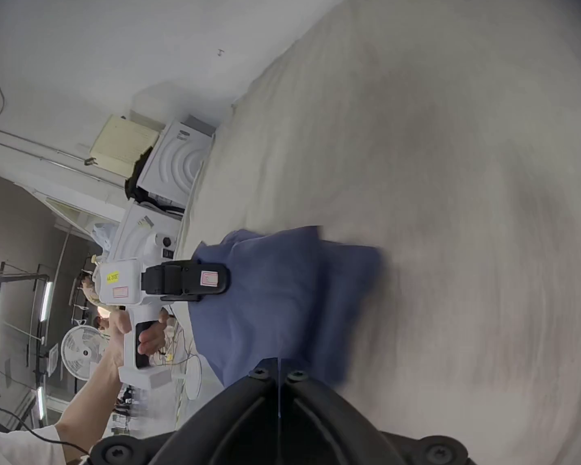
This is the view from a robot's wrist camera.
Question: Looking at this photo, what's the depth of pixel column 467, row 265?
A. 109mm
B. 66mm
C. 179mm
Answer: A

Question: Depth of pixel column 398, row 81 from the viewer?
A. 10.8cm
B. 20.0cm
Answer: B

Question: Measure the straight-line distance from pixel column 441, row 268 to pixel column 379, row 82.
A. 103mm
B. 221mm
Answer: B

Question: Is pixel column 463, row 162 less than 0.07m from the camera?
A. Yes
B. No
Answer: B

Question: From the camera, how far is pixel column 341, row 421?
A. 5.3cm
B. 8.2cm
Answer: A

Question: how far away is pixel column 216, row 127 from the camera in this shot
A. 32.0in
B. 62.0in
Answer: B

